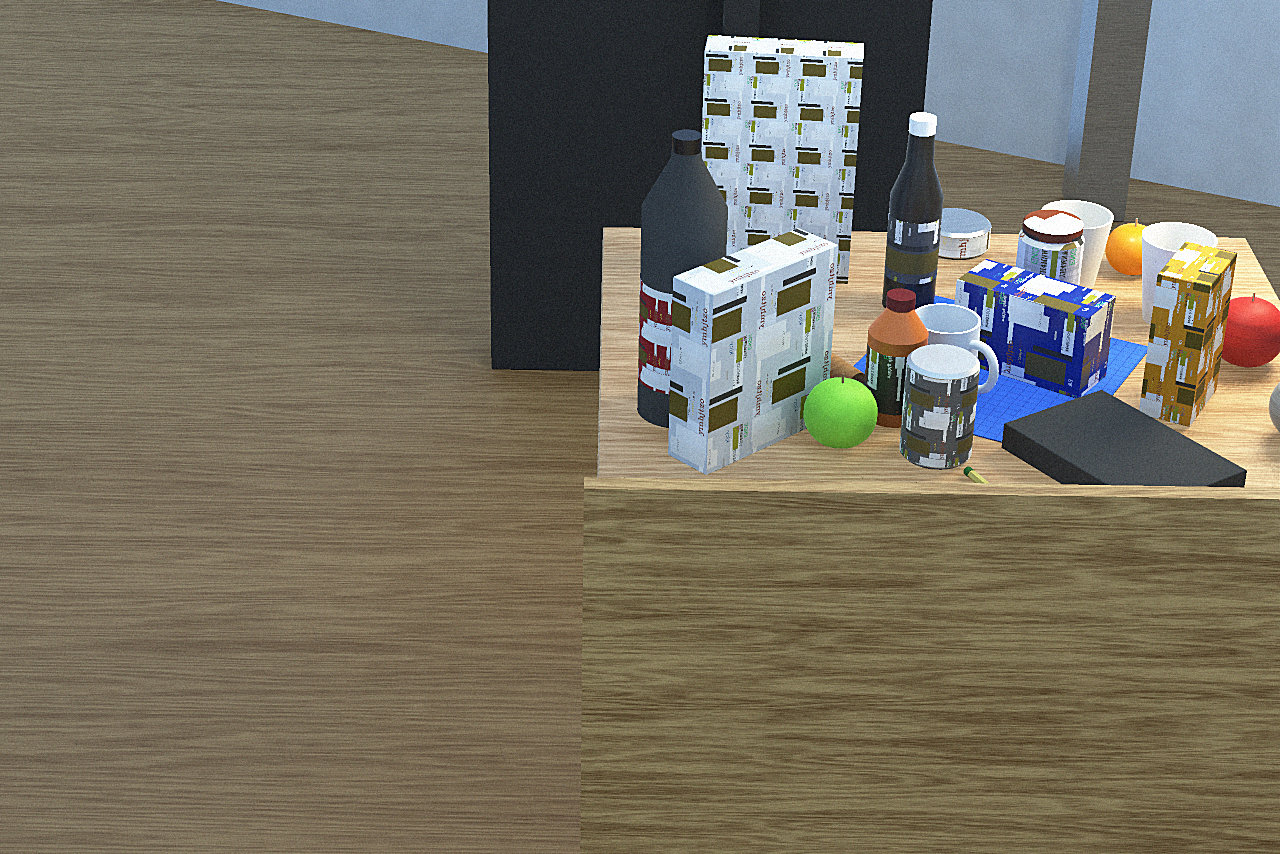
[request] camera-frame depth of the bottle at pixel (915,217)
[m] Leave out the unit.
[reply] 2.69
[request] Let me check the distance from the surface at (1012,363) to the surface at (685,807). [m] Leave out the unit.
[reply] 0.66
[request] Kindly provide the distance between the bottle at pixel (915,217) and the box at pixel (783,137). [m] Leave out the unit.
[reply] 0.18
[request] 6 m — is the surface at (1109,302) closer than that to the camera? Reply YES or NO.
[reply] YES.
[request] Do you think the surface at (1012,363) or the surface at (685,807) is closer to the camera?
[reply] surface at (685,807)
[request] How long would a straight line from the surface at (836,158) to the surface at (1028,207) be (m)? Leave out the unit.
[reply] 2.36
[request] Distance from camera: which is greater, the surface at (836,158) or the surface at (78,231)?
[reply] surface at (78,231)
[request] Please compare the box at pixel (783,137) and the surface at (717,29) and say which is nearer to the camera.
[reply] box at pixel (783,137)
